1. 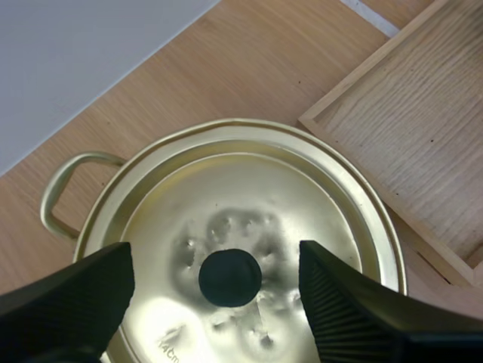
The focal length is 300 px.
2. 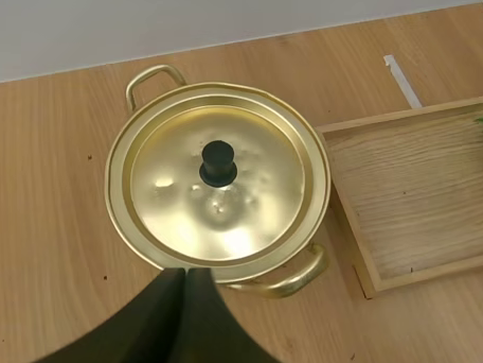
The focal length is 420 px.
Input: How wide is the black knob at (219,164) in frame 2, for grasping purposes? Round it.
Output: roughly 0.02 m
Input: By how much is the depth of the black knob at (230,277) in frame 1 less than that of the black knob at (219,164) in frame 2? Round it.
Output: 0.16 m
